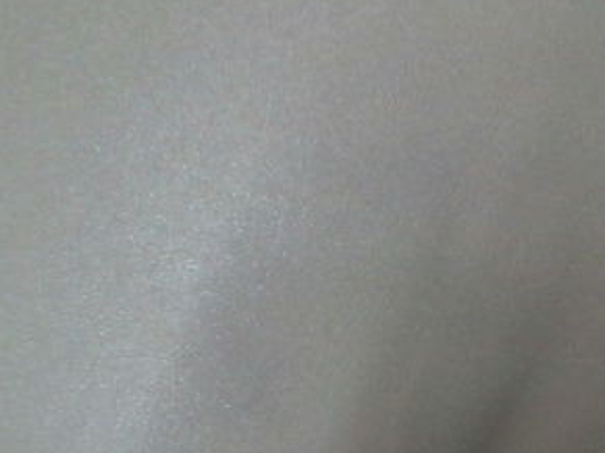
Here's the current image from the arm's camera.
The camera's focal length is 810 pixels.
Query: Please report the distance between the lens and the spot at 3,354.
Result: 0.182 m
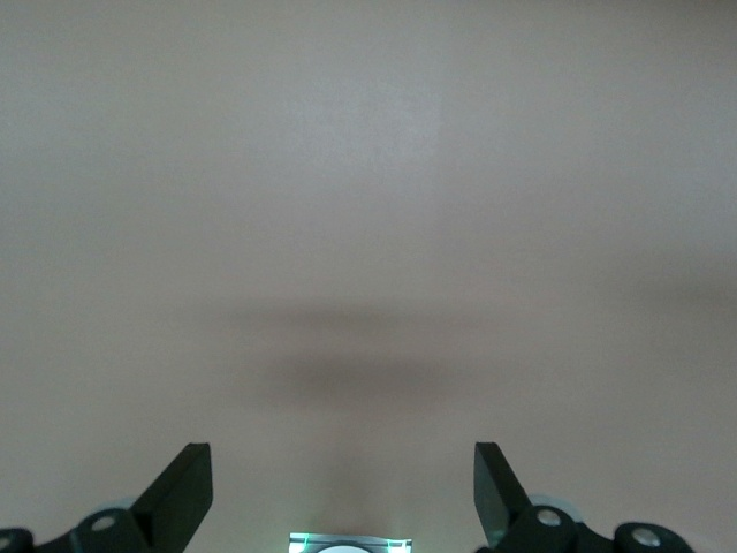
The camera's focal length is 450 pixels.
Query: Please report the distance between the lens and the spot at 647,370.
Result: 0.650 m
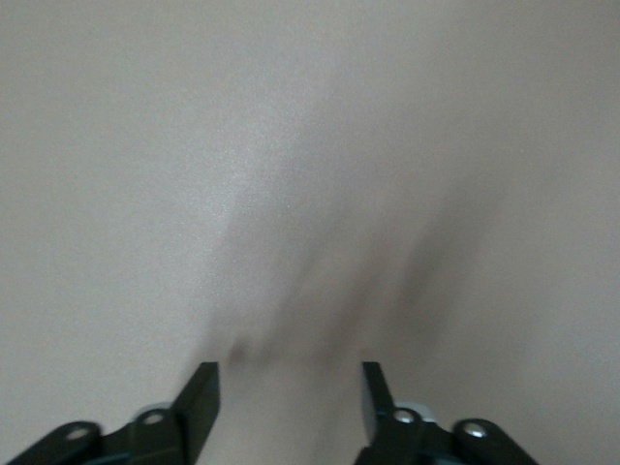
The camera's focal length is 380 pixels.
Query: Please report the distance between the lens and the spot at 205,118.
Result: 0.179 m
